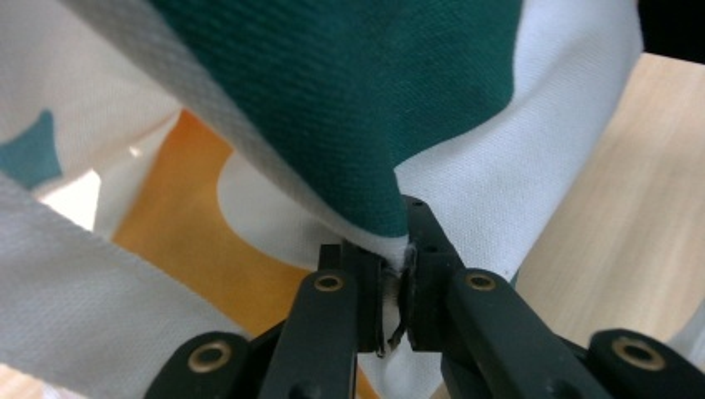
If you measured straight from the spot at (519, 155) to the spot at (398, 225) with a ruler, what would you get?

Close to 0.083 metres.

Between the spot at (266, 343) and the spot at (529, 258), which is at greater depth?

That would be the spot at (529, 258).

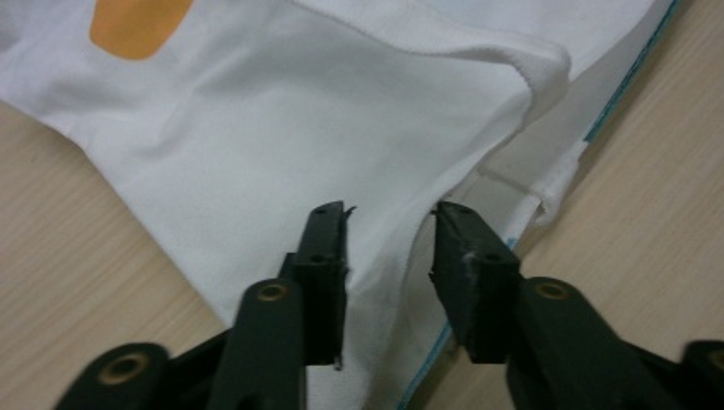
If you measured straight from the spot at (359, 363) to the spot at (233, 140) with a ruler, what would you get?

Close to 0.128 metres.

Between the spot at (195, 226) and the spot at (301, 328), which is at greater depth?

That would be the spot at (195, 226).

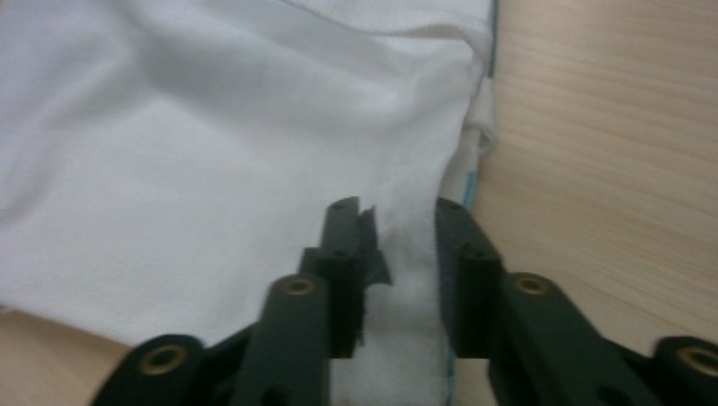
If you measured straight from the spot at (136, 46) to the spot at (314, 192) with a ruler, what would you get?

Close to 0.141 metres.

Between the spot at (171, 271) and the spot at (136, 46), which is at greater depth?

That would be the spot at (136, 46).

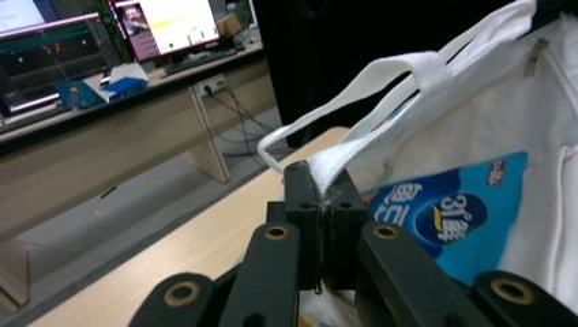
If you measured straight from the spot at (59, 165) to the spot at (366, 260) with a ruler, what would you get?

Close to 1.627 metres.

Between the spot at (173, 108) and the spot at (281, 262), which is at greater depth?

That would be the spot at (173, 108).

